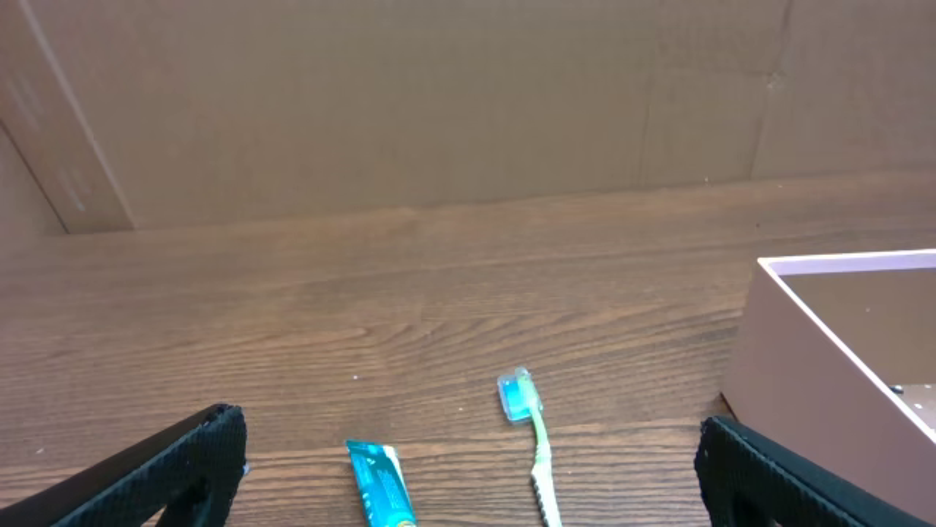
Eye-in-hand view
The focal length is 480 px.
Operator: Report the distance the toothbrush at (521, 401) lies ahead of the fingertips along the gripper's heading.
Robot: 6.4 inches
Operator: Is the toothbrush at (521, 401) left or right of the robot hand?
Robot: right
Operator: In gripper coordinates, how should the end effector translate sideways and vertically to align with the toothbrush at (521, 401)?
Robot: right by 1.3 inches, then down by 5.5 inches
